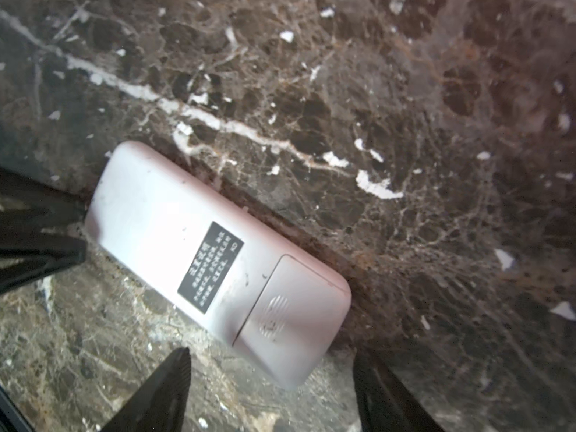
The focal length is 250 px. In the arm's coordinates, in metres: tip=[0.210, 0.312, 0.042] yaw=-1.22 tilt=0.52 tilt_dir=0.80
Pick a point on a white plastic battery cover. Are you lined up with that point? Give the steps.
White plastic battery cover: pixel (274, 308)
Spot straight below the gripper: (275, 343)
Offset right in the picture ≈ -0.001 m
Offset up in the picture ≈ 0.014 m
Picture right, in the arm's axes = (cos(yaw), sin(yaw)) = (cos(-1.22), sin(-1.22)) = (0.344, -0.939)
Picture up, in the arm's axes = (-sin(yaw), cos(yaw)) = (0.939, 0.344)
Move = offset right * picture right + offset up * picture up = -0.001 * (0.344, -0.939) + 0.014 * (0.939, 0.344) = (0.013, 0.006) m
Goal = tip + move = (0.210, 0.312) + (0.013, 0.006) = (0.223, 0.318) m
Length of the move = sqrt(0.013^2 + 0.006^2) = 0.014 m
Lined up (within 0.02 m)? 0.014 < 0.02, so yes
